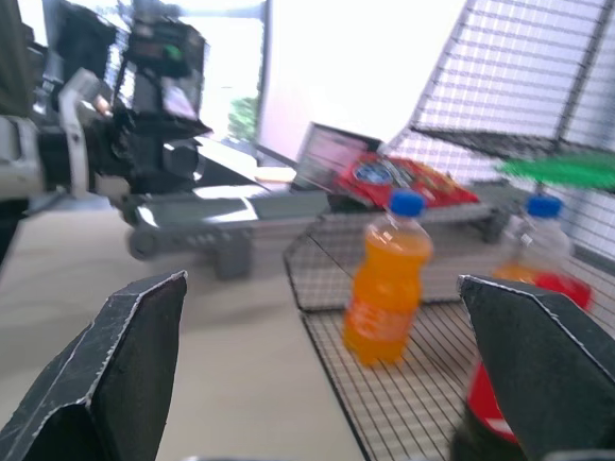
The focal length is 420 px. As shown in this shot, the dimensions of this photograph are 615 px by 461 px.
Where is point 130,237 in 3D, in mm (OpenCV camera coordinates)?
(-174, 7, 406)

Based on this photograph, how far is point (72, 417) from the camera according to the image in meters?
0.056

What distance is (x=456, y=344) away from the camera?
0.431 meters

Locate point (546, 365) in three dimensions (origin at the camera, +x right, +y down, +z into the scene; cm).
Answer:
(4.2, 2.4, 7.3)

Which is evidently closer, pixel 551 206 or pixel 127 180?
pixel 551 206

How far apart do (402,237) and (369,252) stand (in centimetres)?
3.0

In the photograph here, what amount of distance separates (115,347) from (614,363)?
0.075m

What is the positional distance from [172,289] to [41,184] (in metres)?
0.335

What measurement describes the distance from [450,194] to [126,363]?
0.624m

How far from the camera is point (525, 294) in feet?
0.263

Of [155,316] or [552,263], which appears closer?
[155,316]

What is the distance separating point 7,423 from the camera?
5.5 cm

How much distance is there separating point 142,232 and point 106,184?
0.056m

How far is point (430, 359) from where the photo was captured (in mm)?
409

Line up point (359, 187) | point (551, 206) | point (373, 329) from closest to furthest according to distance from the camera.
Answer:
point (551, 206), point (373, 329), point (359, 187)

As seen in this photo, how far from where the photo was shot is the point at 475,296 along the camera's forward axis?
3.83 inches

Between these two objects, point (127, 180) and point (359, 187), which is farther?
point (359, 187)

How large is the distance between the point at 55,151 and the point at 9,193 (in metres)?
0.053

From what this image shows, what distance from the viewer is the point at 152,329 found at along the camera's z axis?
0.076m

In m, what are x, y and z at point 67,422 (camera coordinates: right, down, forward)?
(-0.033, 0.026, 0.056)

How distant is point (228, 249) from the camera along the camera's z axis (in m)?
0.471

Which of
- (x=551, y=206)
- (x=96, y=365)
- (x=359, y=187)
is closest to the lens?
(x=96, y=365)

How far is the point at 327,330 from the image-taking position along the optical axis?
43.0 cm
